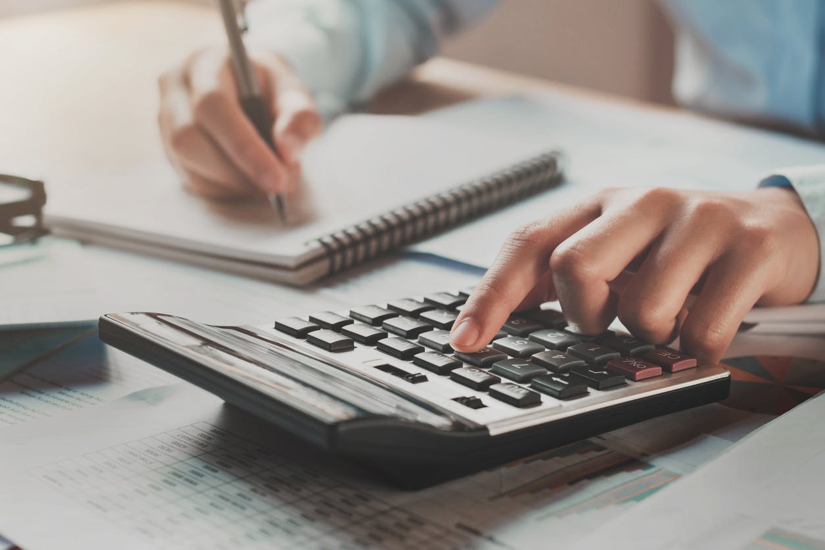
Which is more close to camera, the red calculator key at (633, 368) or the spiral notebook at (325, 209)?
Comparing the red calculator key at (633, 368) and the spiral notebook at (325, 209), the smaller distance from the camera belongs to the red calculator key.
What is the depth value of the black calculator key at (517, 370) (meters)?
The camera is separated from the black calculator key at (517, 370) by 0.451 meters.
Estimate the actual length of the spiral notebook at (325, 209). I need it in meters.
The physical length of the spiral notebook at (325, 209) comes to roughly 0.241 meters.
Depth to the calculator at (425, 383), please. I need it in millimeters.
In this image, the depth of the calculator at (425, 383) is roughly 448 millimeters.
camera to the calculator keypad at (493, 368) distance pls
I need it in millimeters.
The depth of the calculator keypad at (493, 368) is 458 millimeters.
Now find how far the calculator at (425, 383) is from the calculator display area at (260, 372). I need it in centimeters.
The real-world distance between the calculator display area at (260, 372) and the calculator at (425, 383) is approximately 5.4 centimeters.
